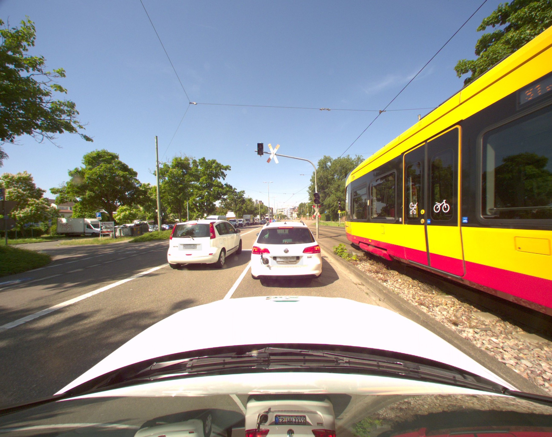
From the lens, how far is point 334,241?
1160cm

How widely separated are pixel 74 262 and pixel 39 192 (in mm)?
33045

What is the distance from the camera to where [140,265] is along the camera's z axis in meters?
7.28

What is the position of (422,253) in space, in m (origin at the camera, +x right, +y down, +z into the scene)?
(2.82, 0.70, 4.09)

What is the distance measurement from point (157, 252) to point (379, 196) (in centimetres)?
1055

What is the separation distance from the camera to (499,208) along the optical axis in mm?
2731

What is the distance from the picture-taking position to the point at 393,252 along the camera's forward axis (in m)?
5.19

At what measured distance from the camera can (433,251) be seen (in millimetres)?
3766

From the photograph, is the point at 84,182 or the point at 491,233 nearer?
the point at 491,233

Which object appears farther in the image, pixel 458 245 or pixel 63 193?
pixel 63 193

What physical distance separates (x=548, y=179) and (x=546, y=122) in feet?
1.95

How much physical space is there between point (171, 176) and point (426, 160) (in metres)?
24.5

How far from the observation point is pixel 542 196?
7.04ft

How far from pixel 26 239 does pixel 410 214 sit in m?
47.0

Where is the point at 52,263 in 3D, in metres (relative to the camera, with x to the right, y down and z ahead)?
(-10.53, 2.12, 9.57)

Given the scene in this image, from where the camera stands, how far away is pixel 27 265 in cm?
808

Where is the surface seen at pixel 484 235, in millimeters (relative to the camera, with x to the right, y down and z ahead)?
(2758, 240, 2790)

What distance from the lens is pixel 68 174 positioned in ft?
65.9

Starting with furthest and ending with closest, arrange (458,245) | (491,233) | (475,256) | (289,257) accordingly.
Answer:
(289,257) > (458,245) > (475,256) > (491,233)

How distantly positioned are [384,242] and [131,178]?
95.6 feet

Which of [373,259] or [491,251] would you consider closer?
[491,251]

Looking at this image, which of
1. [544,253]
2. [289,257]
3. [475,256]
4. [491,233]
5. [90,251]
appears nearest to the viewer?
[544,253]

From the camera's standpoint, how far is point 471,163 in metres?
5.33
